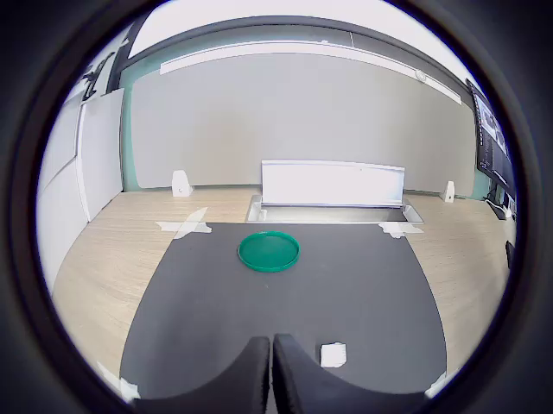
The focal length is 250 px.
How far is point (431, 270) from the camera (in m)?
0.286
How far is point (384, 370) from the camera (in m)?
0.160
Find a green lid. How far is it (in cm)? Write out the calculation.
Position in the image: (269, 249)
Opposite edges: (238, 251), (300, 251)
Span in the image = 300 - 238 = 62 px
Actual span ≈ 8.7 cm
Depth = focal length × actual span / span in the image = 250 × 8.7 / 62 = 35.1 cm
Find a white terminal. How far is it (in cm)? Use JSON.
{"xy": [333, 353], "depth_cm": 18.9}
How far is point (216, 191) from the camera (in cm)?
53.5
